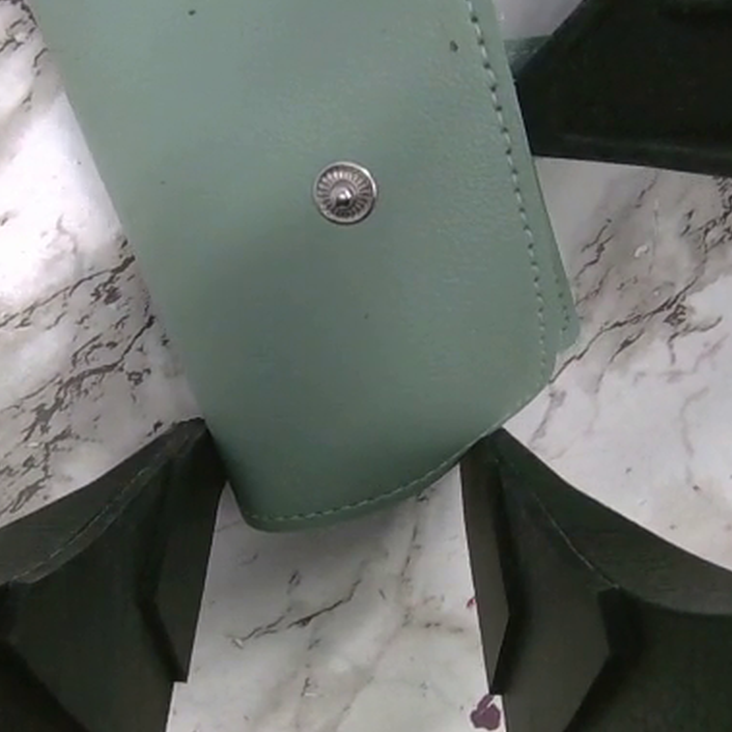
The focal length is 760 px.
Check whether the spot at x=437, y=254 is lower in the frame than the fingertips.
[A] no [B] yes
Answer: [A] no
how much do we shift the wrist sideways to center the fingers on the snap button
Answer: 0.003 m right
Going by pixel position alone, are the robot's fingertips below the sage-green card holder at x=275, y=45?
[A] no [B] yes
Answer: [B] yes
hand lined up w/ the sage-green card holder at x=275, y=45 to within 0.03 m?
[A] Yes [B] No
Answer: [B] No
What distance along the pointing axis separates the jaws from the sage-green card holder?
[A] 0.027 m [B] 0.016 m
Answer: [A] 0.027 m
